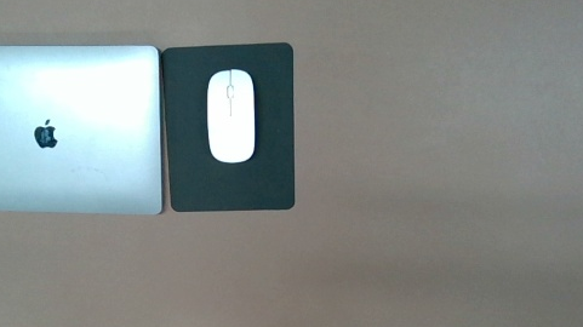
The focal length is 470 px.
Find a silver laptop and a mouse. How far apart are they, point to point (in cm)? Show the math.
Silver laptop: at (45, 127), depth: about 60.8 cm
Mouse: at (232, 89), depth: about 58.6 cm
Gap across the image: about 24.7 cm
Depth gap = 60.8 - 58.6 = 2.2 cm
Total distance = sqrt(gap across the image^2 + depth gap^2) = sqrt(24.7^2 + 2.2^2) = 24.8 cm
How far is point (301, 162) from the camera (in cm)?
60.6
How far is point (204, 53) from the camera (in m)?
0.581
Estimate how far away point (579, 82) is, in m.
0.569
